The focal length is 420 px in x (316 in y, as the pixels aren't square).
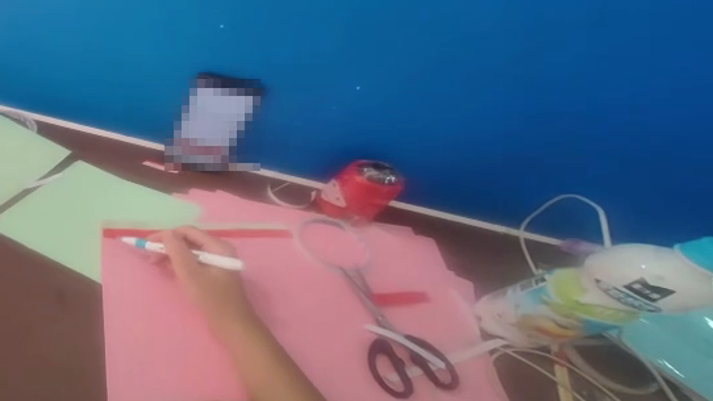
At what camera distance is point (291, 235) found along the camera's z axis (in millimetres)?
499

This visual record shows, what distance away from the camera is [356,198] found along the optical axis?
524 millimetres

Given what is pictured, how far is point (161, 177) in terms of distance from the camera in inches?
18.49

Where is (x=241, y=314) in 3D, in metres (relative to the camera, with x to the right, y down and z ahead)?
(-0.086, 0.122, 0.352)

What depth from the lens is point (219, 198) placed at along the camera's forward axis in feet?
1.619

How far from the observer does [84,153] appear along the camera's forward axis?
0.432 metres

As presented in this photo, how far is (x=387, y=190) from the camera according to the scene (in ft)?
1.680

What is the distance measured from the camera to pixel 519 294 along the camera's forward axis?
51.0 cm

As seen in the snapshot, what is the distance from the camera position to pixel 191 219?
0.448 meters

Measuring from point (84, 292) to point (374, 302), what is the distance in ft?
0.916

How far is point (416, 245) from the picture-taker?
58.5 centimetres

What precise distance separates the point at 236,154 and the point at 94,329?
0.995 ft

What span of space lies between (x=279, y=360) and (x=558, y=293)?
251 mm

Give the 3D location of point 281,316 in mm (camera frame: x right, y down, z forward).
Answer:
(-67, 141, 425)

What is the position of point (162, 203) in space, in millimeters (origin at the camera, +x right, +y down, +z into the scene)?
(-199, 13, 445)

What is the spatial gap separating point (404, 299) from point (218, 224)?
0.201 metres
